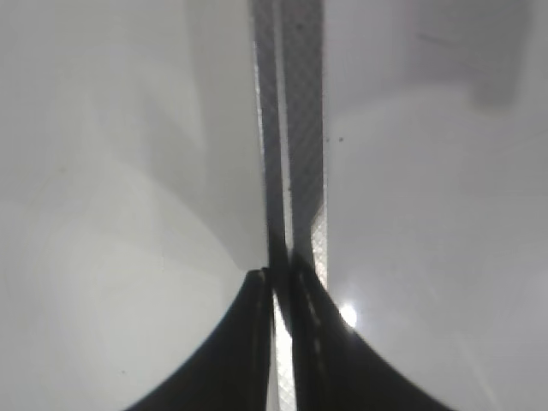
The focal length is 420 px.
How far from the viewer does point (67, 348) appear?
0.438 feet

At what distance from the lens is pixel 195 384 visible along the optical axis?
68mm

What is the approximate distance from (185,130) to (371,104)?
48 millimetres

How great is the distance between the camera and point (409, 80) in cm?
10.4

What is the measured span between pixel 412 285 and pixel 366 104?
0.06 metres

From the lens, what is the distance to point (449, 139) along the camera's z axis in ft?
0.35

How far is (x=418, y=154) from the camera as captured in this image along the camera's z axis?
110 mm

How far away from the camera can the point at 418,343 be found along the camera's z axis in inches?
5.17

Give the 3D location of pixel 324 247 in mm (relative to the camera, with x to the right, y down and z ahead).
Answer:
(15, 16, 123)

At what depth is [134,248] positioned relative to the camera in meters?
0.12

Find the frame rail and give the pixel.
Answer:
[294, 129]

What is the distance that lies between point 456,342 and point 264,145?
8.5 centimetres

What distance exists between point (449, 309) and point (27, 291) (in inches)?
4.95

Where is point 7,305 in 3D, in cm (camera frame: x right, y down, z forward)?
(-8.1, 3.4, 12.8)

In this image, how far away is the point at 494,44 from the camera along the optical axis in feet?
0.32
